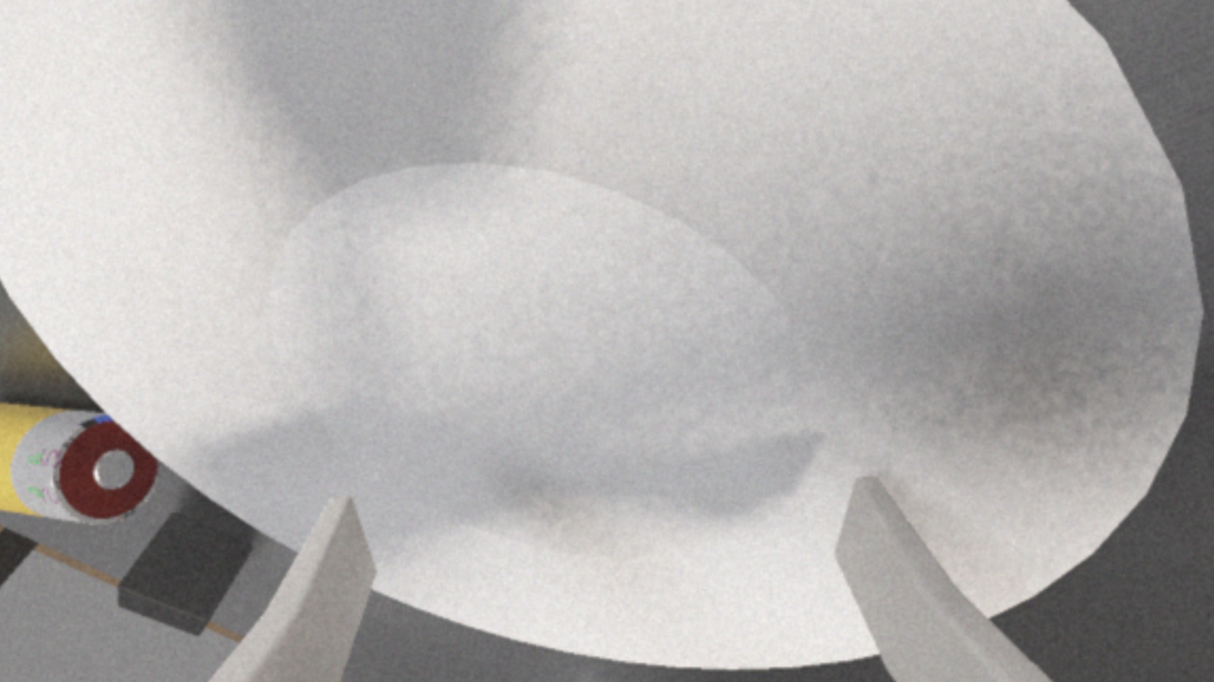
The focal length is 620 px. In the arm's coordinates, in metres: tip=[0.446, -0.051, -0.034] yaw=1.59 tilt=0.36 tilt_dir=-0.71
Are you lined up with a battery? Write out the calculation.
Battery: pixel (30, 460)
Going straight down, the gripper lands at: (629, 419)
Gap right in the picture: about -0.165 m
Gap up in the picture: about -0.033 m
Picture right, in the arm's axes = (cos(yaw), sin(yaw)) = (cos(1.59), sin(1.59)) = (-0.019, 1.000)
Picture up, in the arm's axes = (-sin(yaw), cos(yaw)) = (-1.000, -0.019)
Move = gap right * picture right + gap up * picture up = -0.165 * (-0.019, 1.000) + (-0.033) * (-1.000, -0.019) = (0.036, -0.164) m
New position = tip + move = (0.446, -0.051) + (0.036, -0.164) = (0.482, -0.215) m
Length of the move = sqrt(0.036^2 + (-0.164)^2) = 0.168 m
Lined up (within 0.02 m)? 0.168 >= 0.02, so no
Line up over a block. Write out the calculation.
Block: pixel (183, 575)
Going straight down, the gripper lands at: (629, 419)
Gap right in the picture: about -0.168 m
Gap up in the picture: about -0.116 m
Picture right, in the arm's axes = (cos(yaw), sin(yaw)) = (cos(1.59), sin(1.59)) = (-0.019, 1.000)
Picture up, in the arm's axes = (-sin(yaw), cos(yaw)) = (-1.000, -0.019)
Move = gap right * picture right + gap up * picture up = -0.168 * (-0.019, 1.000) + (-0.116) * (-1.000, -0.019) = (0.119, -0.166) m
New position = tip + move = (0.446, -0.051) + (0.119, -0.166) = (0.565, -0.217) m
Length of the move = sqrt(0.119^2 + (-0.166)^2) = 0.204 m
Lined up before moving (within 0.02 m)? 0.204 >= 0.02, so no
